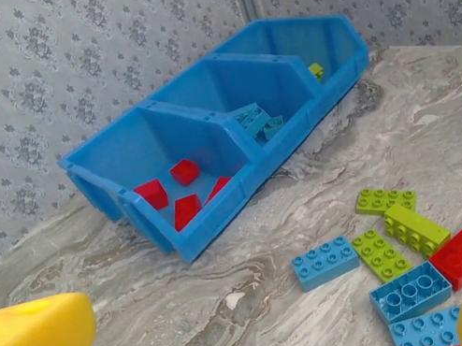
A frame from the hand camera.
Q1. Does moving the lime green brick at (388, 264) to the image centre require decreasing its x-coordinate?
[A] yes [B] no
A1. A

Q2. If the lime green brick at (388, 264) were shoved to the left across the picture, would it head toward the middle or the edge?
[A] the edge [B] the middle
A2. B

Q3. Held at the same distance in front of a wrist camera, which would block more of the view, the blue bin at (184, 122) or the lime green brick at (388, 264)?
[A] the blue bin [B] the lime green brick
A3. A

Q4. If a report wrongly lists one of the blue bin at (184, 122) or the lime green brick at (388, 264) as the larger, which one does it list?
[A] the lime green brick [B] the blue bin
A4. A

